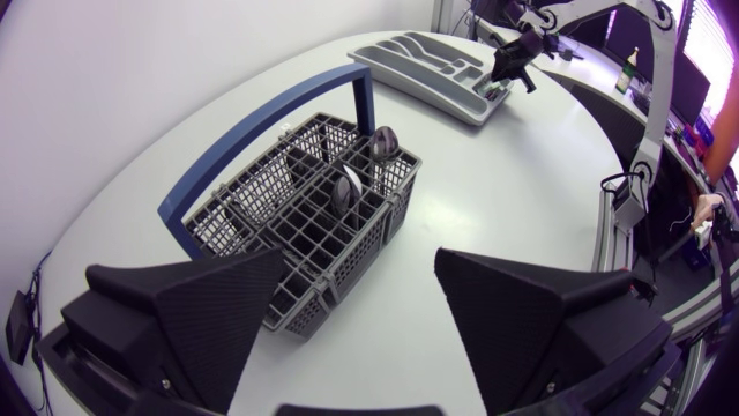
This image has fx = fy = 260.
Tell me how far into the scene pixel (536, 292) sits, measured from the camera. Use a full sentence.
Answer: In camera coordinates, pixel (536, 292) has a depth of 4.8 cm.
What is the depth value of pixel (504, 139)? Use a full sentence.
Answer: In this image, the depth of pixel (504, 139) is roughly 47.1 cm.
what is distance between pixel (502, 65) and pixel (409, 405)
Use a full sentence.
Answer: The segment joining pixel (502, 65) and pixel (409, 405) has a length of 60.8 cm.
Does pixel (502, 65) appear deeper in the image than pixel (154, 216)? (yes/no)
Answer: yes
